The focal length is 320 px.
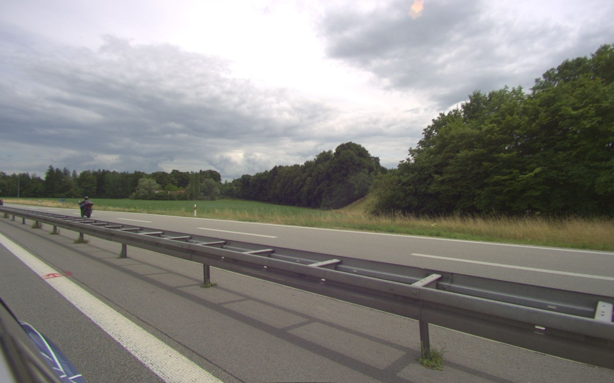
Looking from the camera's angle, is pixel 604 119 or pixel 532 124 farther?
pixel 532 124

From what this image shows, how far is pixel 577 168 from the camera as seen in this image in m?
21.6

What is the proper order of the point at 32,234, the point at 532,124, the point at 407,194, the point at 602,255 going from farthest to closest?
the point at 407,194, the point at 532,124, the point at 32,234, the point at 602,255

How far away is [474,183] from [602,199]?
8.23 m

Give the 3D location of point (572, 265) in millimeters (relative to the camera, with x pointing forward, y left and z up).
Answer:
(7667, -6507, -1760)

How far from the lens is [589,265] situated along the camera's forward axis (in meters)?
7.37

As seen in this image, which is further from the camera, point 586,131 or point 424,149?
point 424,149

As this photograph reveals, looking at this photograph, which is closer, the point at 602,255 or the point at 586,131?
the point at 602,255

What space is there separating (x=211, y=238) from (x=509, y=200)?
25.4 m

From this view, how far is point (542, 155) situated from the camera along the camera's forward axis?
2373 cm

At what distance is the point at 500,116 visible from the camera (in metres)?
27.1

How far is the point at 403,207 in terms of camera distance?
31.4 m

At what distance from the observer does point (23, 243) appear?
10.4 meters

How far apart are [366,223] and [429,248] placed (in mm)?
11313

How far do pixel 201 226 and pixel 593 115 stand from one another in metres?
27.4

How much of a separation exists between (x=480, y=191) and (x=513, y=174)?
306 cm

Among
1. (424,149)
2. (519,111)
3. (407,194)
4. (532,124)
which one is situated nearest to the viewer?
(532,124)

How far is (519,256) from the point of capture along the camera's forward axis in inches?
351

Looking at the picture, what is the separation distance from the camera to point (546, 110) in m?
24.8

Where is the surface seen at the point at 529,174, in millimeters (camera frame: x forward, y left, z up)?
(22017, -15708, 1074)

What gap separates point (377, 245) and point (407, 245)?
3.29 ft

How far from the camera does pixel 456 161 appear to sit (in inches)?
1114

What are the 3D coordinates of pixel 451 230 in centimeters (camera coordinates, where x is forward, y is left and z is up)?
(1780, -831, -218)
